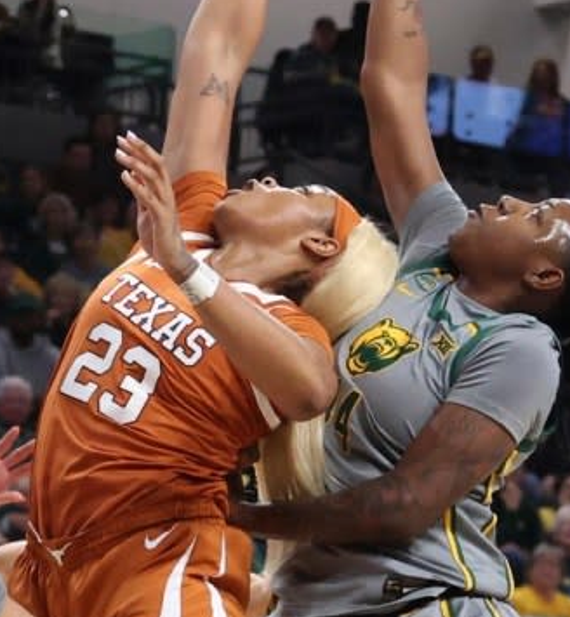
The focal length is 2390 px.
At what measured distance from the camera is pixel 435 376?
3964 millimetres

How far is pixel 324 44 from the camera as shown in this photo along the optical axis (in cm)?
1547

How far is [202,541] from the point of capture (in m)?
3.83

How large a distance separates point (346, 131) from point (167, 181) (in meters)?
11.2

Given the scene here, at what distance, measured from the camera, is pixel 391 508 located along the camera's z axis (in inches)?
149

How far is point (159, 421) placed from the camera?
12.6 ft

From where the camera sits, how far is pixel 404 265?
4264mm

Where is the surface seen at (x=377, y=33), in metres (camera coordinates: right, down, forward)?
(0.17, -0.50, 4.39)

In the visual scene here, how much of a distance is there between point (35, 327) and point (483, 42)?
9277mm

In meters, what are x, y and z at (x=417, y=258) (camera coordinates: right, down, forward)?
(0.24, -0.09, 4.25)

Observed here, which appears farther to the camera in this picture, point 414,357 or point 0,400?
point 0,400

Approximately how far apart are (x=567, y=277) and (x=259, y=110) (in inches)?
440

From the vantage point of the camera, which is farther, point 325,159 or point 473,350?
point 325,159

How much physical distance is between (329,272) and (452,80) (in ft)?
36.8

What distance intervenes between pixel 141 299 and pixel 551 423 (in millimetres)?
822

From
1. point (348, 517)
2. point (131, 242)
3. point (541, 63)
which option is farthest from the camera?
point (541, 63)

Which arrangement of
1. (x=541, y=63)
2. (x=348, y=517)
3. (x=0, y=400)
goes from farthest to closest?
(x=541, y=63) → (x=0, y=400) → (x=348, y=517)

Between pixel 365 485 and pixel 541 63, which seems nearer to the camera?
pixel 365 485

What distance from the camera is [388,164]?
437 centimetres

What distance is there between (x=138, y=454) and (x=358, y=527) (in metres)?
0.37

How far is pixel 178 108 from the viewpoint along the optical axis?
4.29 meters

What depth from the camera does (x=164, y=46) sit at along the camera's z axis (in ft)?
51.2

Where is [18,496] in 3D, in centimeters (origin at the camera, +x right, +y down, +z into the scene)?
(-45, 31, 401)
